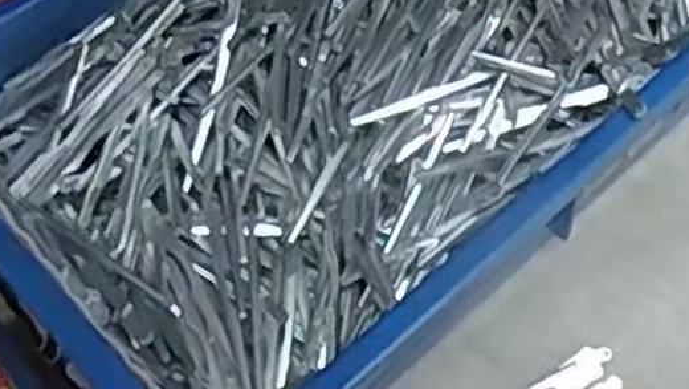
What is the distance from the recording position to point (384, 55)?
1.597ft

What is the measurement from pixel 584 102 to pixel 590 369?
0.124m

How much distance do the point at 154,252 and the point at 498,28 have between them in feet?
0.650

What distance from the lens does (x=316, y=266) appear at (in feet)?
1.566

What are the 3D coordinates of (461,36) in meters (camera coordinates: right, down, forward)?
(0.058, -0.078, 0.488)

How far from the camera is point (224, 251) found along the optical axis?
0.475 metres

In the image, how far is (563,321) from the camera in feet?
1.543

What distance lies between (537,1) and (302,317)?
0.195 m

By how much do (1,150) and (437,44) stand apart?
227 millimetres

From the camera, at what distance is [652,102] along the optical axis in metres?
0.454

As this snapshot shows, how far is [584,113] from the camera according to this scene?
18.63 inches

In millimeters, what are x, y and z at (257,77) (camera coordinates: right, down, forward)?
(-43, -58, 497)

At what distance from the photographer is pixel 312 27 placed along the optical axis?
50.2 cm

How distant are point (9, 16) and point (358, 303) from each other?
0.228 m

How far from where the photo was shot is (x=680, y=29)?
1.674 ft

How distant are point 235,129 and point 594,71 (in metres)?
0.179

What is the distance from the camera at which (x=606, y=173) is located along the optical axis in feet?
1.649

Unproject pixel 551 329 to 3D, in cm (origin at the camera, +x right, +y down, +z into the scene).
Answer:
(9.7, 6.3, 46.9)
